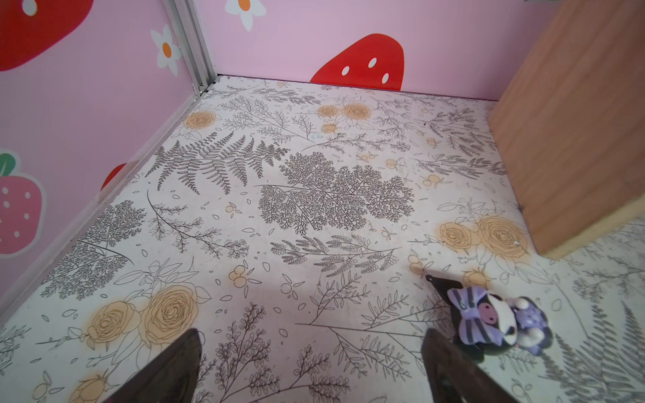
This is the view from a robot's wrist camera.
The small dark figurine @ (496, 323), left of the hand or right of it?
Right, no doubt.

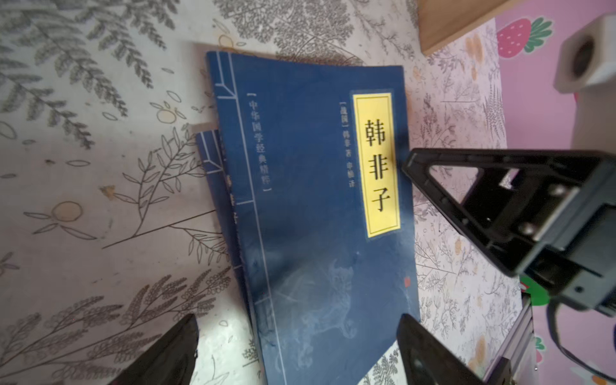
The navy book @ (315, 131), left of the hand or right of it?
Right, no doubt.

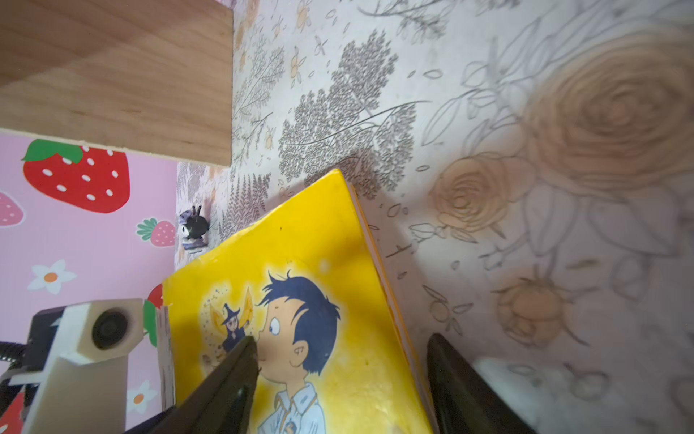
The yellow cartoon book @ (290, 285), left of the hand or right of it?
Left, no doubt.

